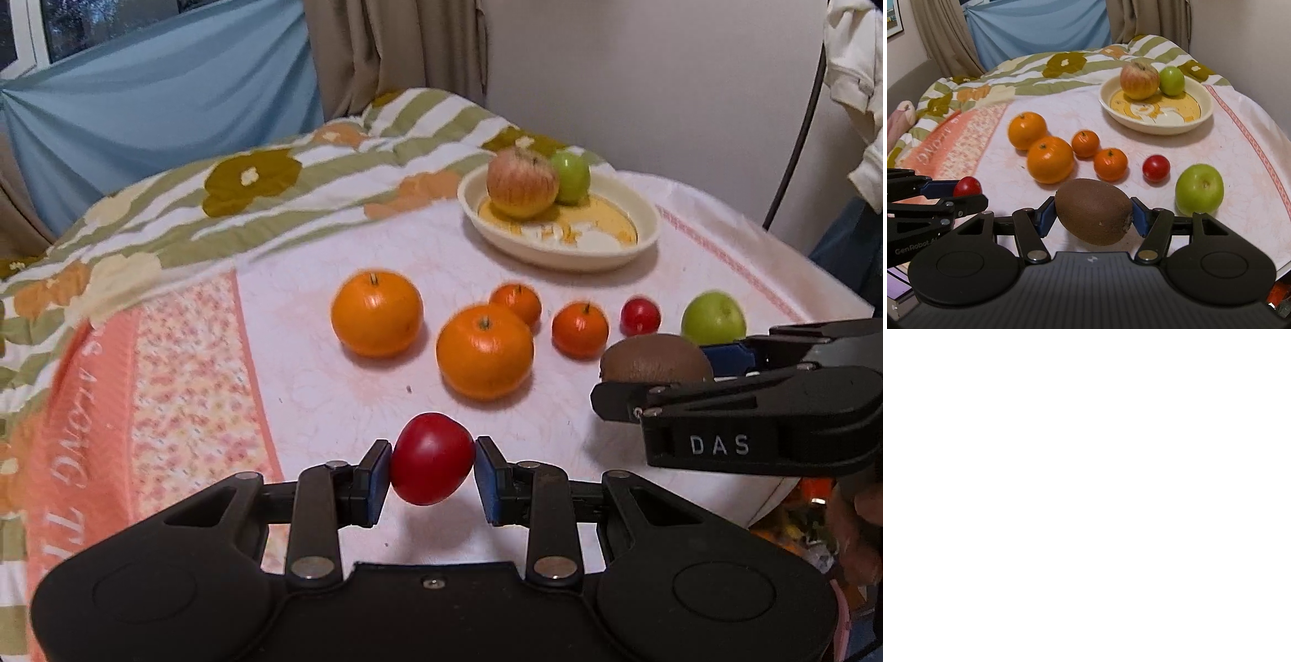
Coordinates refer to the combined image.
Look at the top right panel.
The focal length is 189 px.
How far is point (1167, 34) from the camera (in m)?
1.14
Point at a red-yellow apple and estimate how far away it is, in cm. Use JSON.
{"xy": [1139, 79], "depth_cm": 27.8}
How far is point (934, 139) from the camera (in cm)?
31.1
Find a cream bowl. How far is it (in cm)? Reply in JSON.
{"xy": [1155, 124], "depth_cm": 22.7}
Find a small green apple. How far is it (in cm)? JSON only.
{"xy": [1172, 80], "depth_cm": 29.5}
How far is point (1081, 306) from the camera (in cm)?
3.6
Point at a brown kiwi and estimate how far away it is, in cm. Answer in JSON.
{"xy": [1092, 210], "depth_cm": 11.3}
